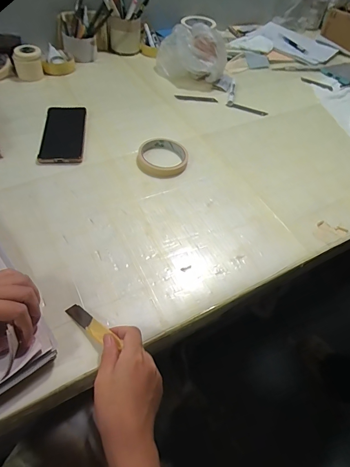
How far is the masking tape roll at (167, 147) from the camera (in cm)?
61.4
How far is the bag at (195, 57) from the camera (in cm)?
82.8
